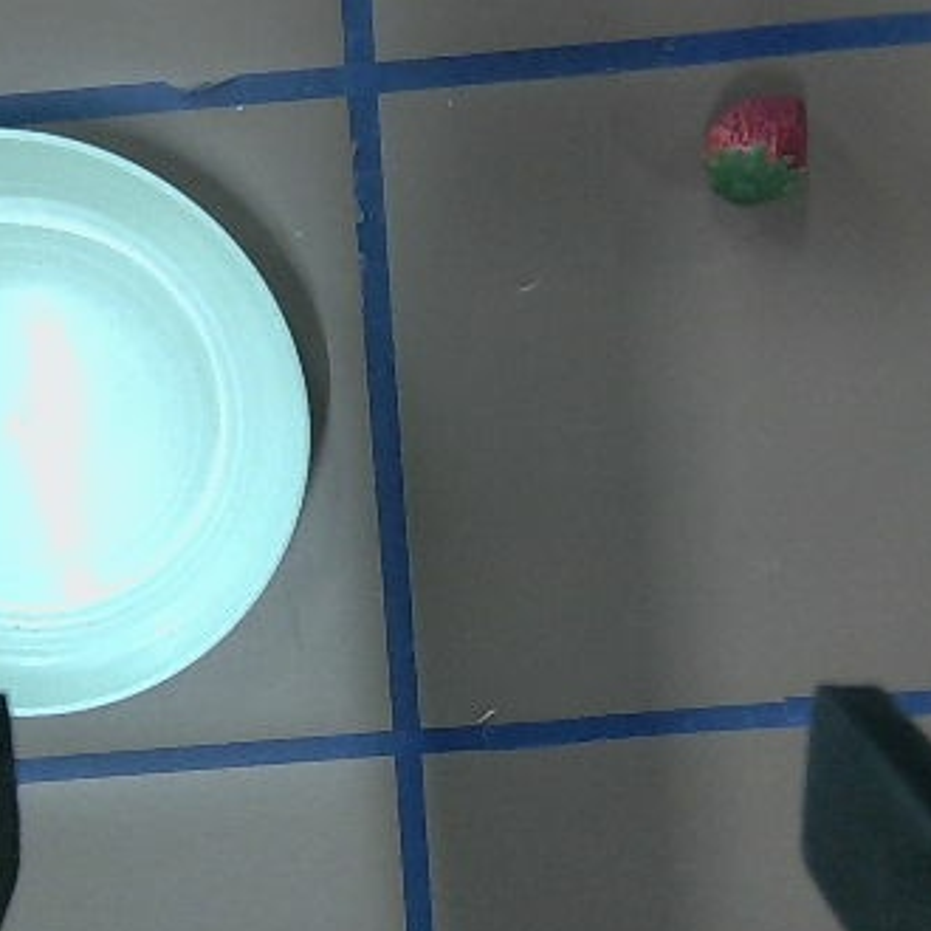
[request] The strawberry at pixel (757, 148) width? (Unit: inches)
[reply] 1.2in.
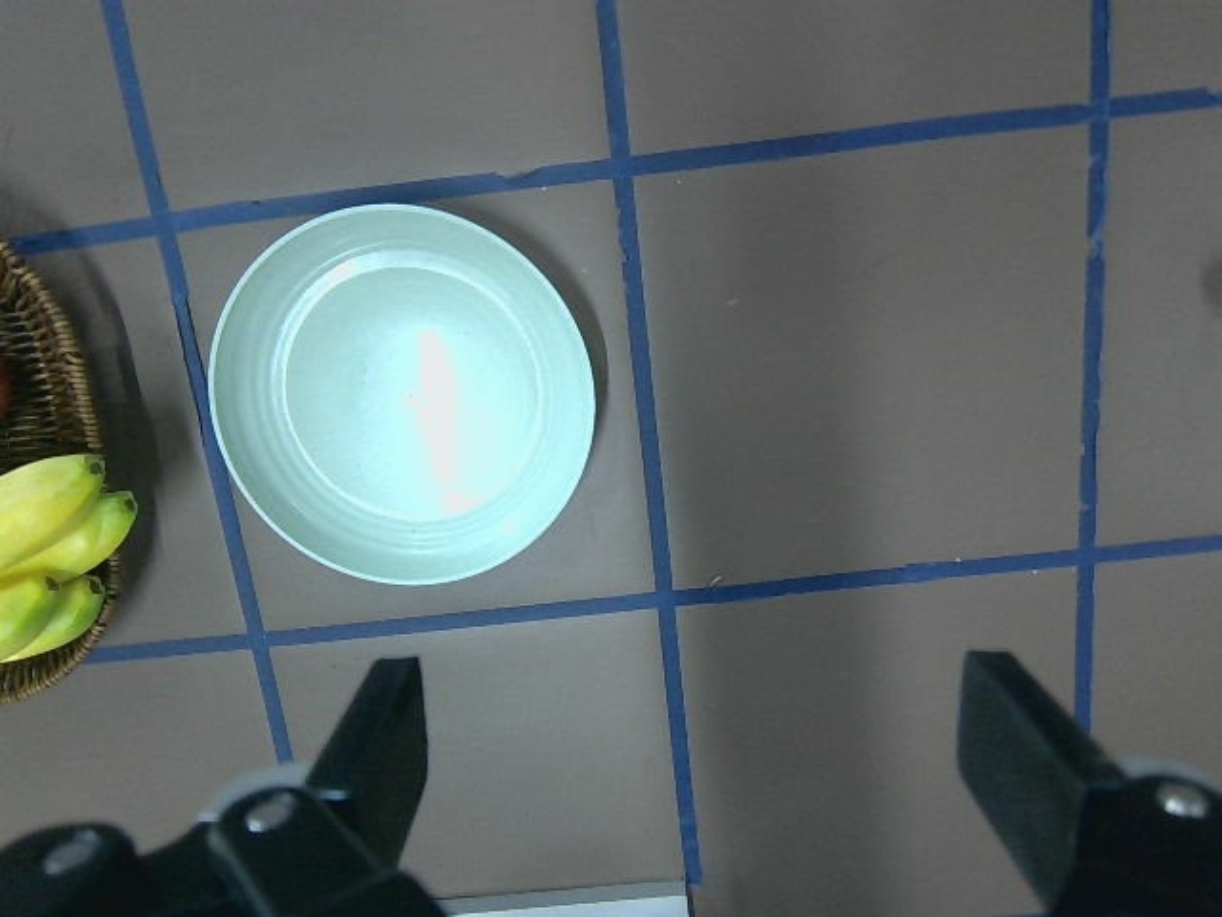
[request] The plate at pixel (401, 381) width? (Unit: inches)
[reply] 7.8in.
